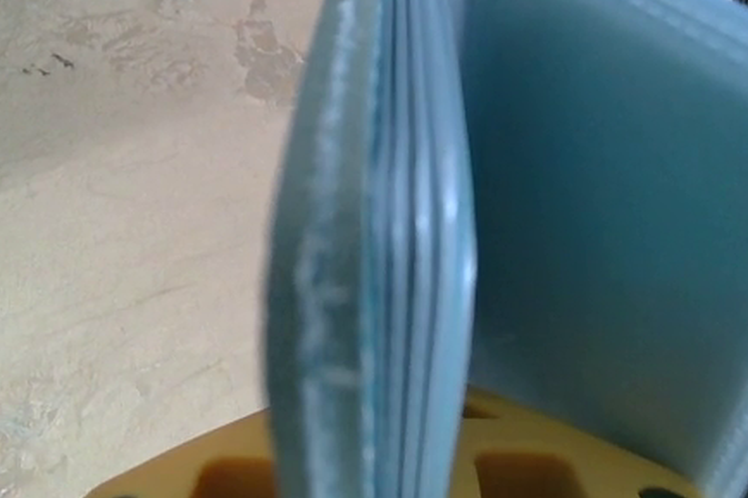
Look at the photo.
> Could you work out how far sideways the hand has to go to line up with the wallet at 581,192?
21 mm right
